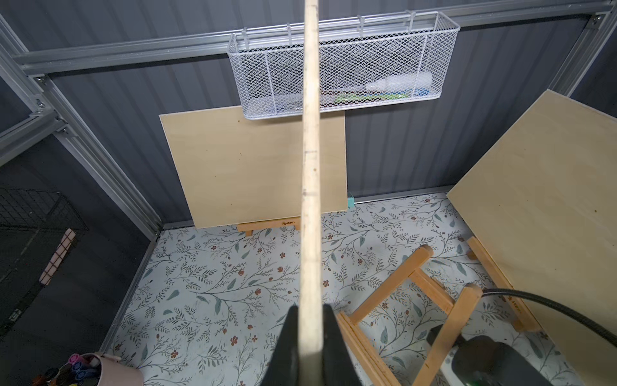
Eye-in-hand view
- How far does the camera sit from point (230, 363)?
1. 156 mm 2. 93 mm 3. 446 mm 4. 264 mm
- 3
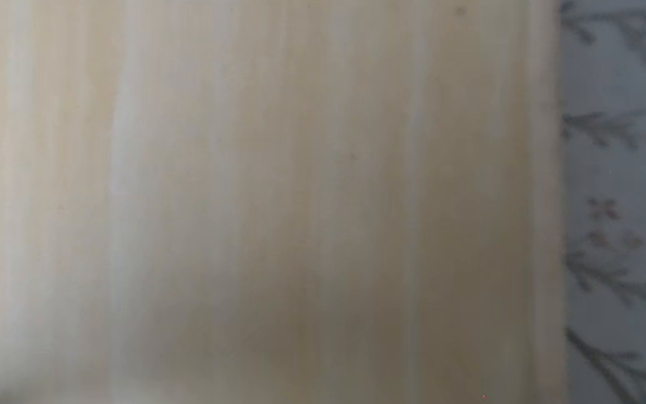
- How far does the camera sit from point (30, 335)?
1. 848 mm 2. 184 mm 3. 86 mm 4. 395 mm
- 3
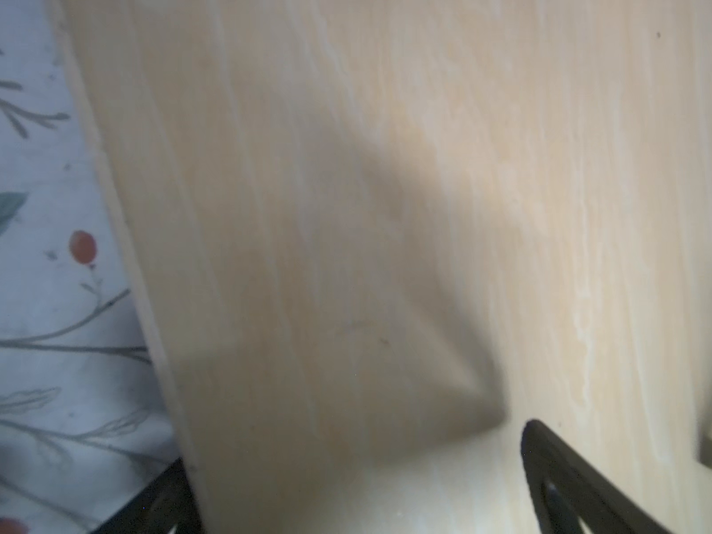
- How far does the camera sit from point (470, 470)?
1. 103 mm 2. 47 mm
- 1
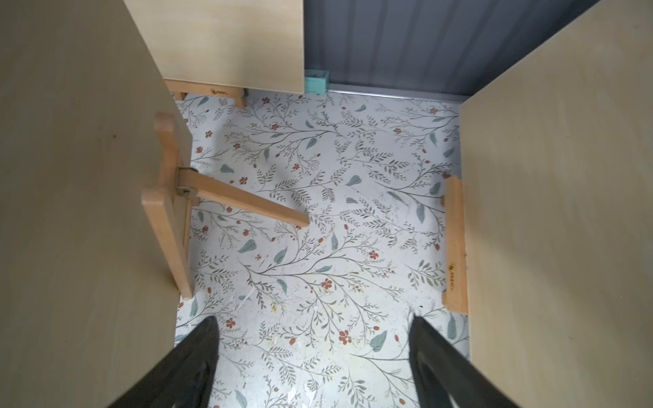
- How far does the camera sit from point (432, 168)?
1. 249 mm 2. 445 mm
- 2
